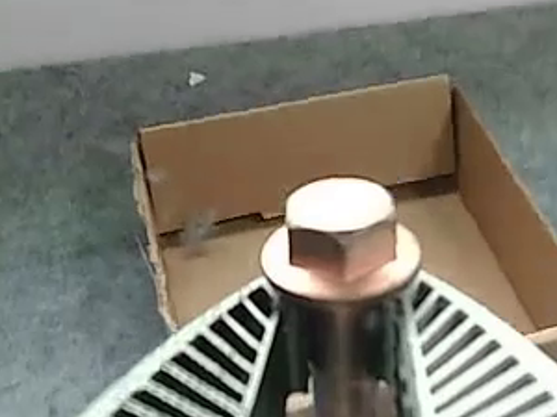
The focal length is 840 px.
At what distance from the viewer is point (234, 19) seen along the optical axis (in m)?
0.502

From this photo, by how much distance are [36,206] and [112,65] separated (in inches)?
4.52

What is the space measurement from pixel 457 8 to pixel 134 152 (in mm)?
259

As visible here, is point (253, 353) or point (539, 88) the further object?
point (539, 88)

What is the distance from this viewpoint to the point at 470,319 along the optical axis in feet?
0.357

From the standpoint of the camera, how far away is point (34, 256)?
0.397 m

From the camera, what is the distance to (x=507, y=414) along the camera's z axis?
0.092 m

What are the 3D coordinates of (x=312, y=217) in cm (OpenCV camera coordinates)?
(0.5, 0.1, 11.8)

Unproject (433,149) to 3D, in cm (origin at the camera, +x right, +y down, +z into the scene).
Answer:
(7.6, -2.9, 40.6)

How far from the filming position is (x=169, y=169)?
380 millimetres

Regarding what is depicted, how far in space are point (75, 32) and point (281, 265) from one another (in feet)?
1.314

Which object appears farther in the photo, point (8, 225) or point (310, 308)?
point (8, 225)

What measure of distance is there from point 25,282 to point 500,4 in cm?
33.7

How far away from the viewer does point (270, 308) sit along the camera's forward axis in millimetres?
122

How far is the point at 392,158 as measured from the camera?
40.3 centimetres

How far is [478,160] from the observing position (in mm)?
386

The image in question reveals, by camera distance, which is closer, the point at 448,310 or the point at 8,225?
the point at 448,310

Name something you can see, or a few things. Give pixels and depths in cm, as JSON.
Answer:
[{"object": "box", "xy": [296, 141], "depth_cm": 38.8}, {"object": "bolt", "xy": [340, 238], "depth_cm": 11.4}]
